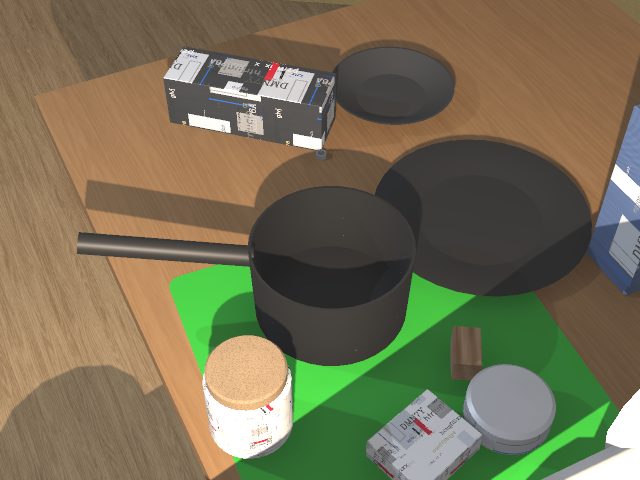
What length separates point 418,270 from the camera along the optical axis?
101.2 centimetres

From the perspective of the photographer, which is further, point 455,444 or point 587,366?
point 587,366

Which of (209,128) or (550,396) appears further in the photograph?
(209,128)

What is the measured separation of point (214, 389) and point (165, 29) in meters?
1.825

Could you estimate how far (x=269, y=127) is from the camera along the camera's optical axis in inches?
45.61

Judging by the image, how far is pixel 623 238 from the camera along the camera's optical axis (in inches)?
38.38

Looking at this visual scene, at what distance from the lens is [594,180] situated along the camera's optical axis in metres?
1.130

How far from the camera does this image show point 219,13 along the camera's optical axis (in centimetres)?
251.7

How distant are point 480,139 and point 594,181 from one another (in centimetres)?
15.2

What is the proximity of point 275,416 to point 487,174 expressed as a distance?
0.456m

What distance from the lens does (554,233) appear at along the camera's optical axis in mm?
1058

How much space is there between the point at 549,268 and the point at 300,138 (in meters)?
0.350

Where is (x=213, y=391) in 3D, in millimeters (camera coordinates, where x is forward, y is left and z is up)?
(810, 94, -133)

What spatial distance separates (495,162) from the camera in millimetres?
1136

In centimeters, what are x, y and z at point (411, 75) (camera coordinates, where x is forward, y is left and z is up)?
(126.0, -12.5, 22.5)

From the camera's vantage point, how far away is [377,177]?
1133 mm

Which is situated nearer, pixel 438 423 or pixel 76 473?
pixel 438 423
